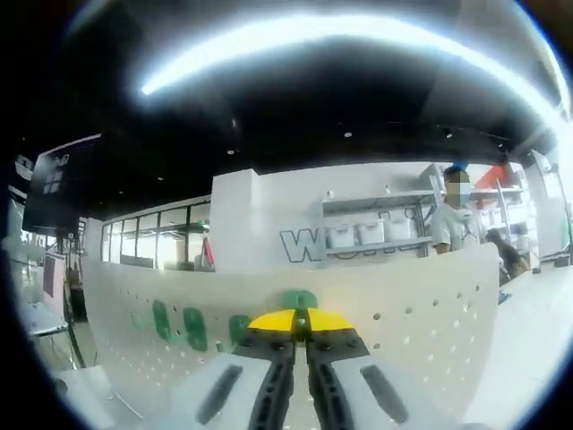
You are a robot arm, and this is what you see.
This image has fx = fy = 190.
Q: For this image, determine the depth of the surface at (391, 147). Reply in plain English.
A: About 2.42 meters from the camera.
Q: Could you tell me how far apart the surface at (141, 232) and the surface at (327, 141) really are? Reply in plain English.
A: Approximately 5.07 meters.
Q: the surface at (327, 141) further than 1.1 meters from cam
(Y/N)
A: Y
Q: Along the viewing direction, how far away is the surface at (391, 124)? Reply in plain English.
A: Roughly 2.02 meters.
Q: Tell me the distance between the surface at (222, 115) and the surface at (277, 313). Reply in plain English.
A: I get 2.29 meters.
